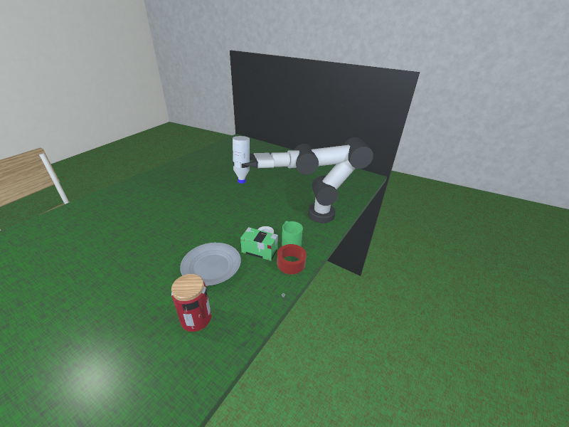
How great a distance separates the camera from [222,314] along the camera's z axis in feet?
2.653

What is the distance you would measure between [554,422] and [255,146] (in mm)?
2165

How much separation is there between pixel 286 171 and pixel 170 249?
792 mm

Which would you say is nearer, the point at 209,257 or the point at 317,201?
the point at 209,257

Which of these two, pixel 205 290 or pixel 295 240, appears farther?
pixel 295 240

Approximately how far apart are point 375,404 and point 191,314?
3.839 ft

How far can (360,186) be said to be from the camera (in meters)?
1.461

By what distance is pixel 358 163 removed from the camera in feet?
3.416

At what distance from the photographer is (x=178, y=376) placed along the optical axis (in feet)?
2.189

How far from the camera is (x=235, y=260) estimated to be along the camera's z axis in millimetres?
966

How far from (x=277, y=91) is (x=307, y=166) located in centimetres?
84.8

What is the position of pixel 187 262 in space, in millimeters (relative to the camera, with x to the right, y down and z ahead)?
(-337, 172, 950)

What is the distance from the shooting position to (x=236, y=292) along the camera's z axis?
34.51 inches

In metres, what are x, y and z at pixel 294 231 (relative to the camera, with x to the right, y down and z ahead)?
(0.040, 0.071, 1.072)

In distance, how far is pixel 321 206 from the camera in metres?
1.163

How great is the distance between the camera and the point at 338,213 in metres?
1.252

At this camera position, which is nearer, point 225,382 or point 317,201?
point 225,382
